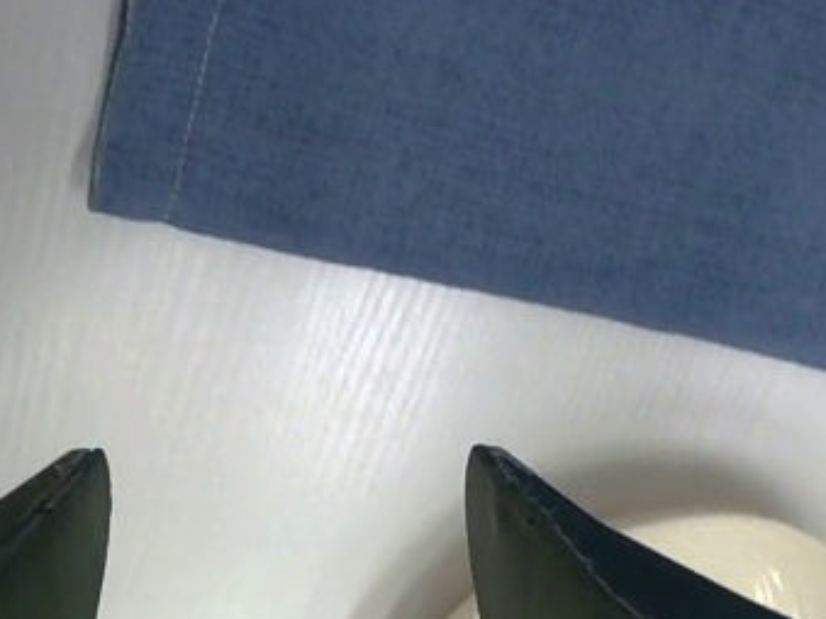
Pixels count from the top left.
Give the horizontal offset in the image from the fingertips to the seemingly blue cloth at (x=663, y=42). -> From here, 104 millimetres to the right.
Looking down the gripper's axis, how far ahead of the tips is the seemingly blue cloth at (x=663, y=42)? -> 150 millimetres more.
